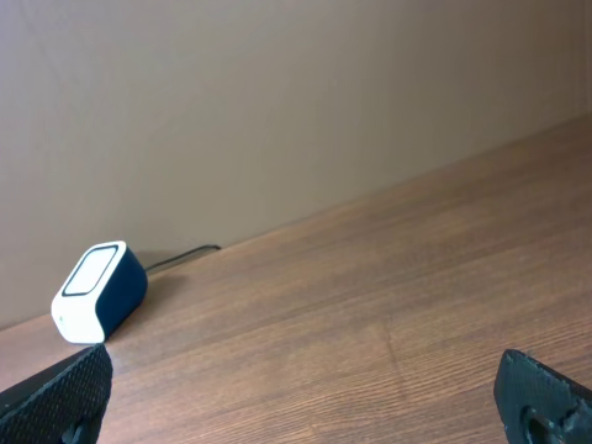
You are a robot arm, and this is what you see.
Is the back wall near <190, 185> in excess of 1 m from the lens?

Nope.

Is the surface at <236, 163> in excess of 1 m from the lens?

Nope.

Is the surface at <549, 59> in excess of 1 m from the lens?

Nope.

